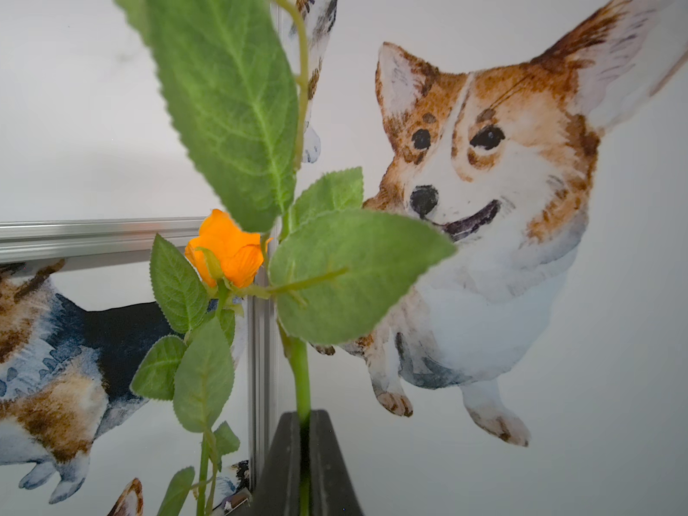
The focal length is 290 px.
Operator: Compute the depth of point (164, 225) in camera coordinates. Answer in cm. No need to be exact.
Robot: 30 centimetres
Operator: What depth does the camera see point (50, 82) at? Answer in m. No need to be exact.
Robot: 0.23 metres
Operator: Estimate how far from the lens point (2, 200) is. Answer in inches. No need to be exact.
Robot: 9 inches
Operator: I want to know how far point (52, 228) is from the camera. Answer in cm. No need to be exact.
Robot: 23 centimetres
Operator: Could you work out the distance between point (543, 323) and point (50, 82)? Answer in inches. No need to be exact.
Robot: 18 inches
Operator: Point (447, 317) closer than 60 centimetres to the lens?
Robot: yes
